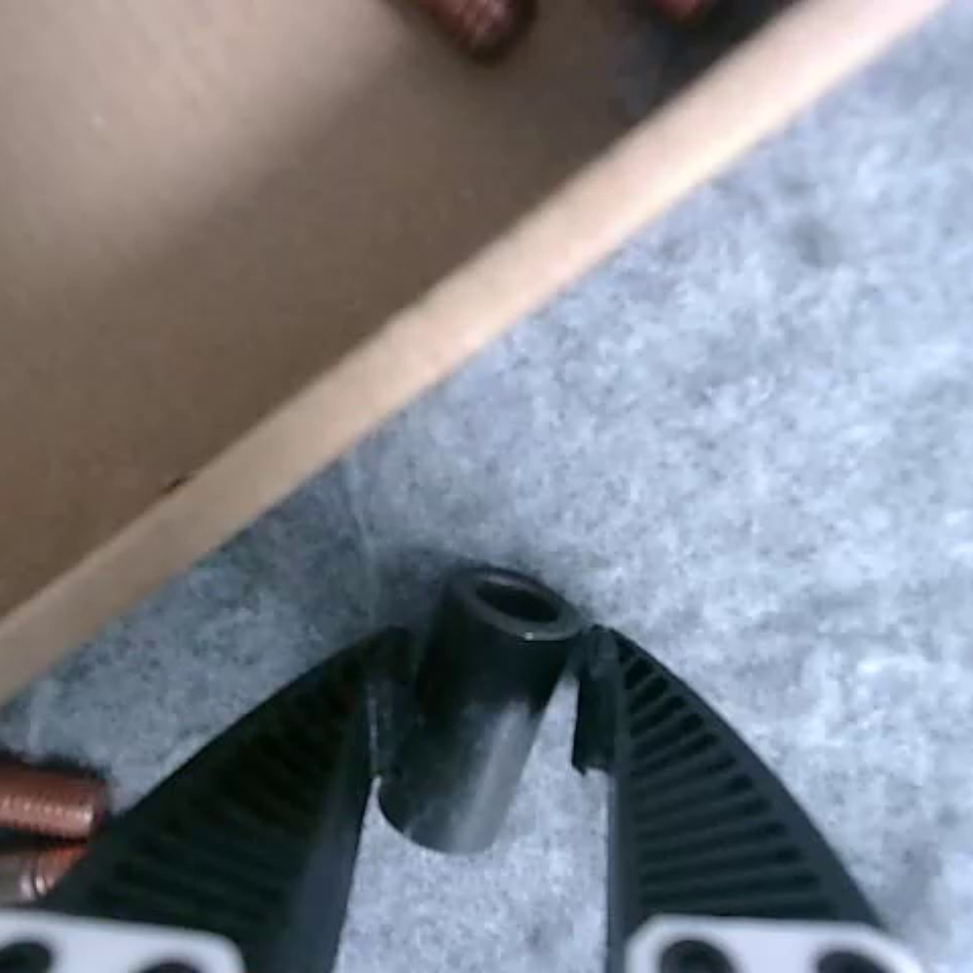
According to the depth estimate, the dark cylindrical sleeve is 11 cm from the camera.
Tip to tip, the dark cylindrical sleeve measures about 4 cm.
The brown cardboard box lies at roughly 12 cm from the camera.
